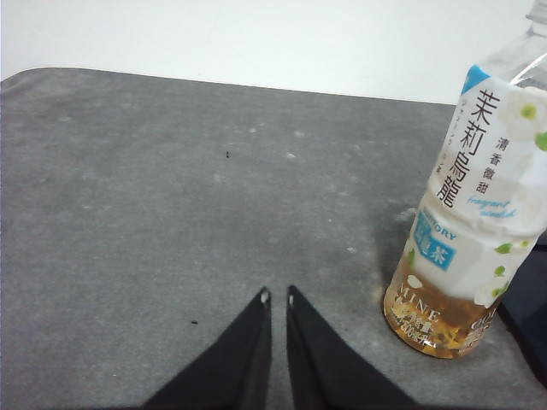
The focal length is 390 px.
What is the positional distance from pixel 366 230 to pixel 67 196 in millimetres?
278

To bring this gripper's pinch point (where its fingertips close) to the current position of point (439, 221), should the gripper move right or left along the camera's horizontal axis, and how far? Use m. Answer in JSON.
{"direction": "right", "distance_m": 0.086}

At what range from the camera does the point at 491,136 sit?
7.23 inches

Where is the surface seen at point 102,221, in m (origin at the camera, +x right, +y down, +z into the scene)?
(-0.152, 0.014, 0.333)

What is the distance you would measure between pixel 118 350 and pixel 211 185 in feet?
0.653

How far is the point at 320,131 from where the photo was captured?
554mm

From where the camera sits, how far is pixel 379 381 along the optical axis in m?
0.072

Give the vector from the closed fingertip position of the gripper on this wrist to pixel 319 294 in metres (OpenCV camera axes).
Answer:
(0.028, 0.037, 0.166)

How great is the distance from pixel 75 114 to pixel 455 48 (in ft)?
2.014

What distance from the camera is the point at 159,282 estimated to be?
0.927 ft

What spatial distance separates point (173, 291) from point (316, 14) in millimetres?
533

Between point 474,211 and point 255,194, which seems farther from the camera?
point 255,194

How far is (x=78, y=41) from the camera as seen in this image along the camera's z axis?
642 mm

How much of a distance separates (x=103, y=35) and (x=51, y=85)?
12.4 cm

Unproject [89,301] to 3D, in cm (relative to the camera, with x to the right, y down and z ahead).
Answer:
(-12.8, 6.5, 26.2)

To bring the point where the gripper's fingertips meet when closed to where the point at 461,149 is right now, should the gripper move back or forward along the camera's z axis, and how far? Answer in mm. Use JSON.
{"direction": "forward", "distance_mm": 75}

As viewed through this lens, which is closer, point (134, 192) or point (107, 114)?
point (134, 192)

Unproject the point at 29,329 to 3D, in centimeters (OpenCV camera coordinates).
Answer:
(-15.4, 7.6, 23.9)

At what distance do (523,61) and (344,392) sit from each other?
0.180 metres

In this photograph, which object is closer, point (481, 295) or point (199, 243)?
point (481, 295)

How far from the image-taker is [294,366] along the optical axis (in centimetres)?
10.6

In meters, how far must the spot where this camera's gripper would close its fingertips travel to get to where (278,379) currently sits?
0.129

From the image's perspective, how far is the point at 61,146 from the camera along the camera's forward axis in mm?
435

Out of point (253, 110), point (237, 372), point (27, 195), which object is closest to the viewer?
point (237, 372)

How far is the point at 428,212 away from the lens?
223 millimetres

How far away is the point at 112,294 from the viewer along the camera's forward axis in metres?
0.269

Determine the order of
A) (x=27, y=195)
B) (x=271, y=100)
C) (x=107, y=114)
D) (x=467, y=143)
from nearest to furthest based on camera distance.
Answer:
(x=467, y=143) → (x=27, y=195) → (x=107, y=114) → (x=271, y=100)
